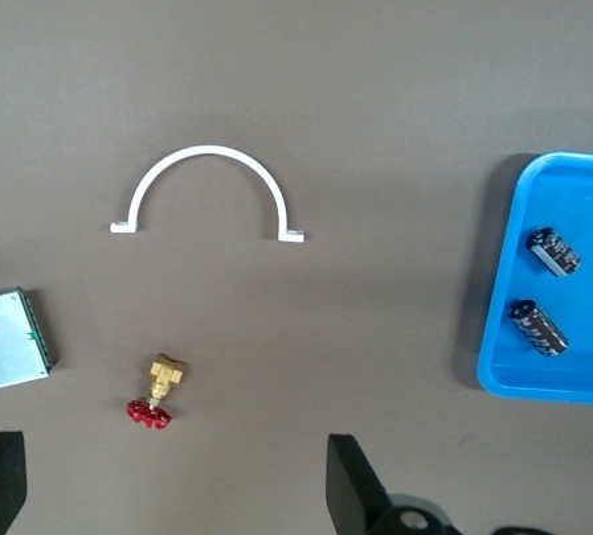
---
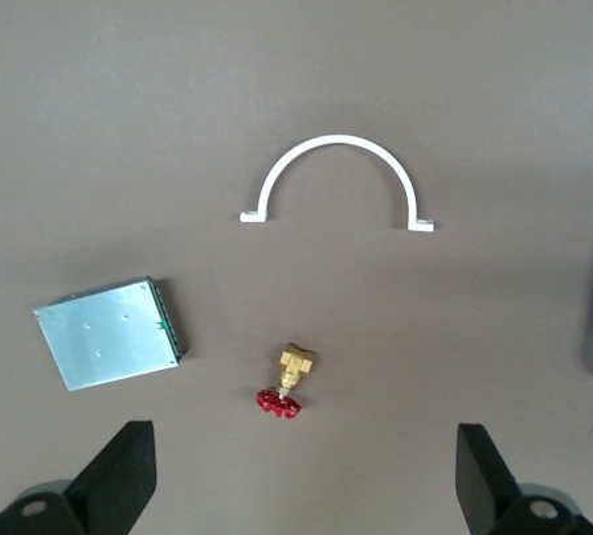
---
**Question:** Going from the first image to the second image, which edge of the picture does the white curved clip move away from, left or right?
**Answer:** left

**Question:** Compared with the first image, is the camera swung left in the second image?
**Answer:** yes

